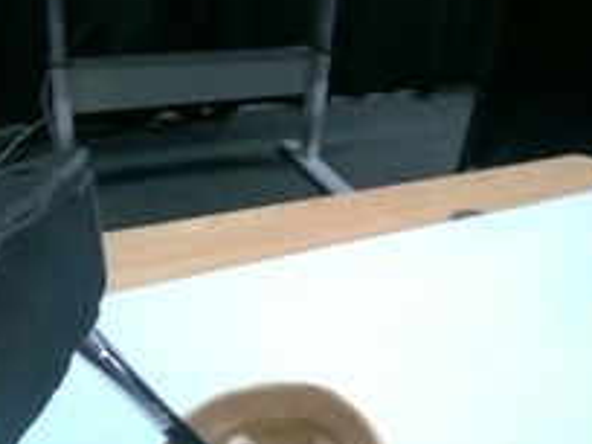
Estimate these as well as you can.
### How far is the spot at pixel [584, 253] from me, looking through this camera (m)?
0.505

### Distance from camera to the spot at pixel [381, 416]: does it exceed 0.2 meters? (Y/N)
Y.

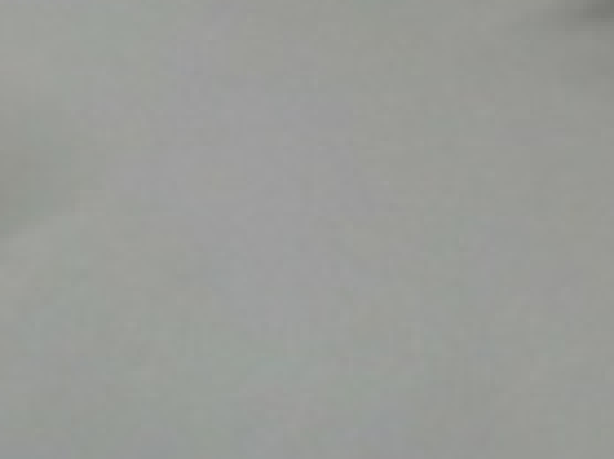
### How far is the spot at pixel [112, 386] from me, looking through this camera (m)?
0.177

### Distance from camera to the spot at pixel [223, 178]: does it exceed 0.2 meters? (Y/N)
Y.

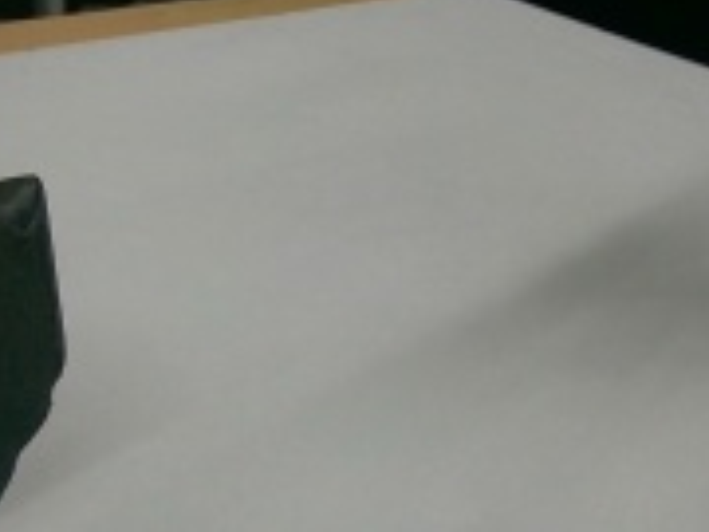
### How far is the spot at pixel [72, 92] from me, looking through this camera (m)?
0.413

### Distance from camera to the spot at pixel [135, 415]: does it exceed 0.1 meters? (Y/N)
Y.

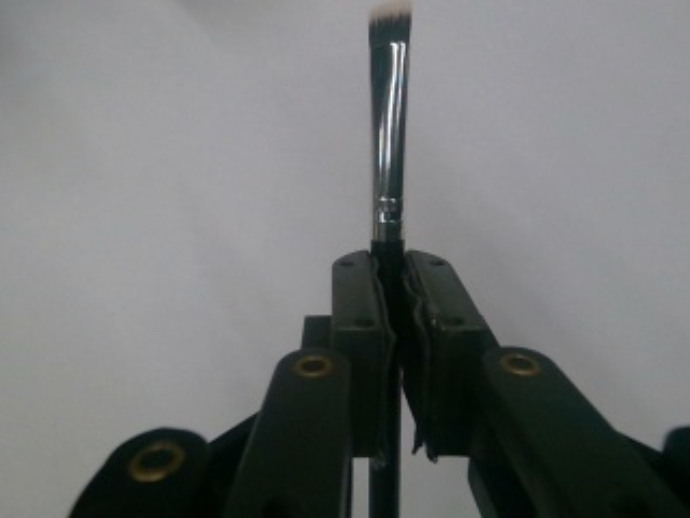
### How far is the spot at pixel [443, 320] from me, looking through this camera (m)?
0.072

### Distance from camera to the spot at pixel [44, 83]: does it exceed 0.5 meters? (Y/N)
N.

